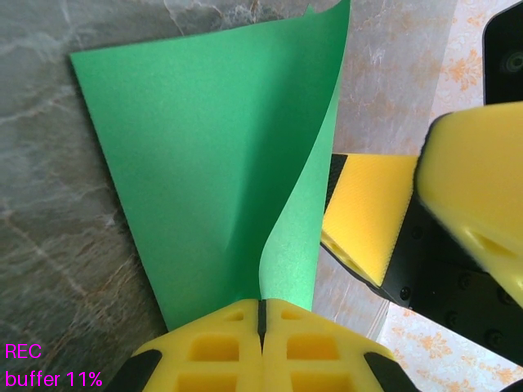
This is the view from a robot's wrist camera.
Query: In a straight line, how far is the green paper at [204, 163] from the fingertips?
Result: 48 millimeters
